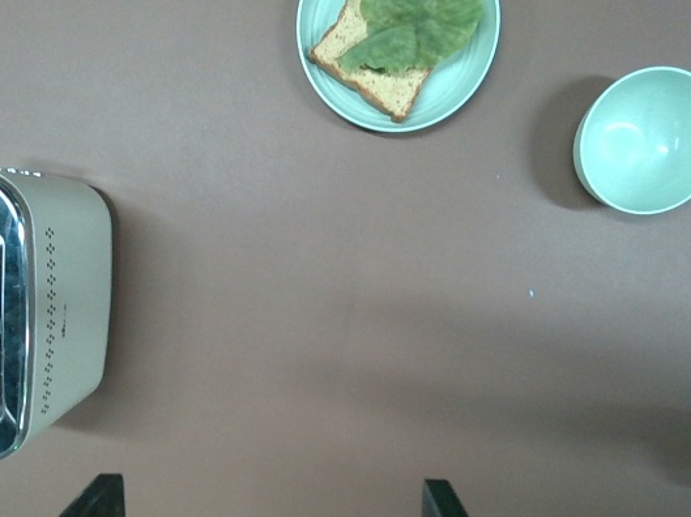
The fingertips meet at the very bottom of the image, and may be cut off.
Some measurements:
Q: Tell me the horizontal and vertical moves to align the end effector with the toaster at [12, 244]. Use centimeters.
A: 22.0 centimetres left; 9.7 centimetres up
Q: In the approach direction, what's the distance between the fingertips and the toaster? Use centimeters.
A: roughly 23.9 centimetres
